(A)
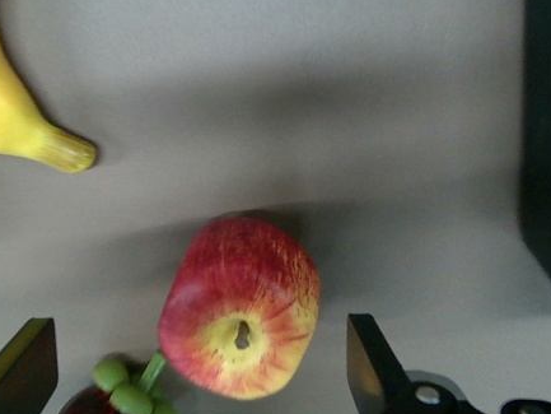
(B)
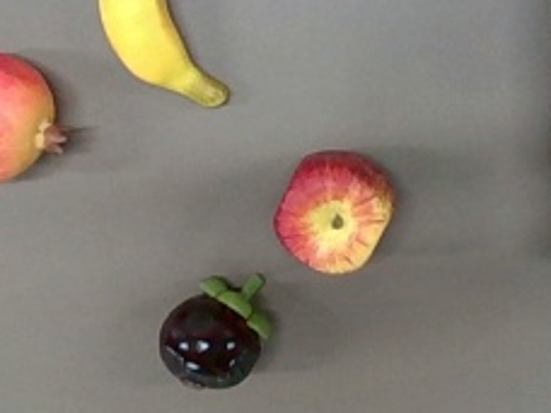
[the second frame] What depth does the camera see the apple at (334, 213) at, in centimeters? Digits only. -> 52.8
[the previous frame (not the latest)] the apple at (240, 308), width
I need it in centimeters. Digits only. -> 6.0
